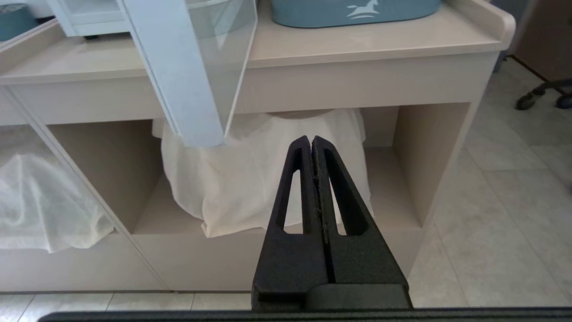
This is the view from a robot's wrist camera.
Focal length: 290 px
Prompt: Distance from camera to the point at 539,202: does it exceed 80 centimeters? Write 1 for yes and 0 for no.
Response: 1

Prompt: Distance from camera to the point at 523,167: does it exceed 300 centimeters? Write 1 for yes and 0 for no.
Response: 0

Prompt: Distance from camera to the point at 113,136: does it exceed 100 centimeters? Write 1 for yes and 0 for no.
Response: 0

Prompt: Distance from camera to the point at 178,53: does it exceed 10 centimeters? Write 1 for yes and 0 for no.
Response: 1

Prompt: Distance from camera to the point at 113,292: does it exceed 160 centimeters? Write 1 for yes and 0 for no.
Response: 0

Prompt: Distance from camera to the point at 405,166: does it exceed 170 centimeters? Write 1 for yes and 0 for no.
Response: 0

Prompt: Please tell me the depth of the point at 283,79 as seen from the camera. A rough figure will do.
Response: The camera is separated from the point at 283,79 by 48 centimeters.

Prompt: Let me check the distance from the point at 523,167 to the point at 283,79. A rough figure will do.
Response: The real-world distance between the point at 523,167 and the point at 283,79 is approximately 150 centimeters.

